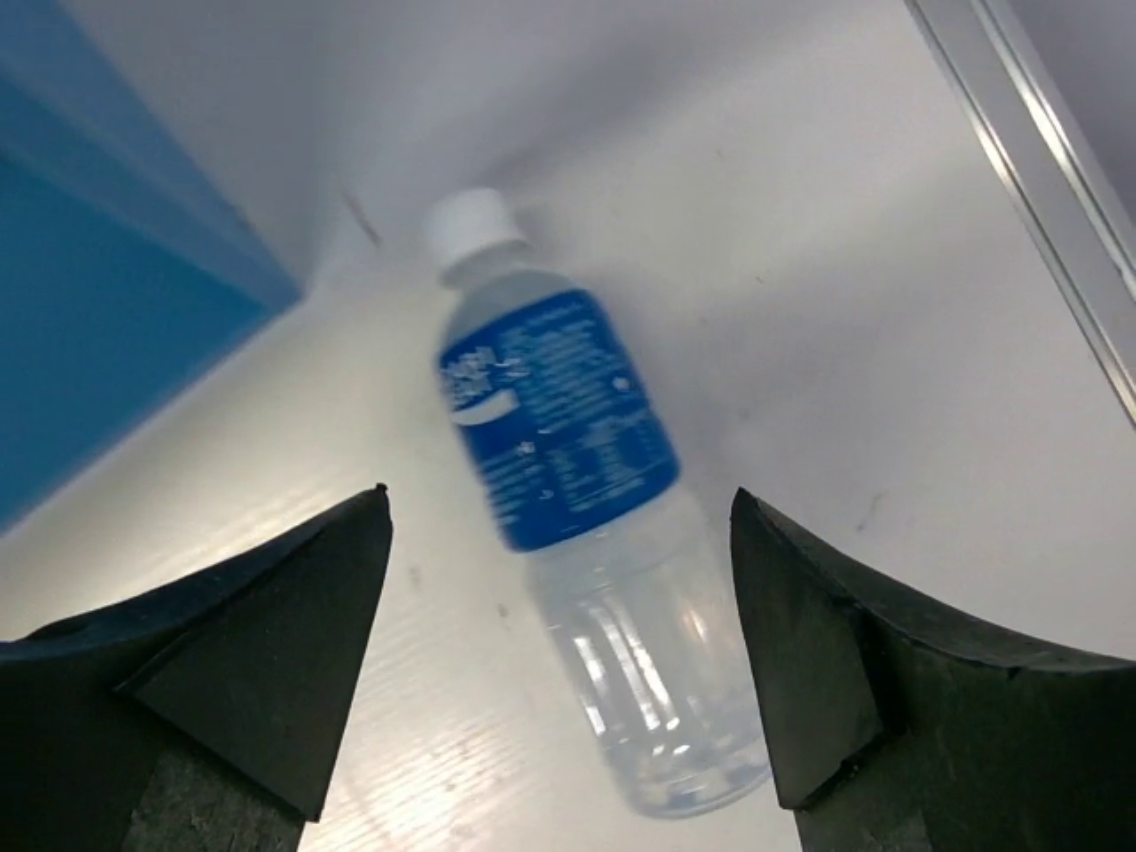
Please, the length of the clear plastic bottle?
~25.8 centimetres
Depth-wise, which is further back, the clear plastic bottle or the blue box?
The blue box
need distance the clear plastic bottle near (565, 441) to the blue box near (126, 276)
~16.8 centimetres
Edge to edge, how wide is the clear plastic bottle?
~5.9 centimetres
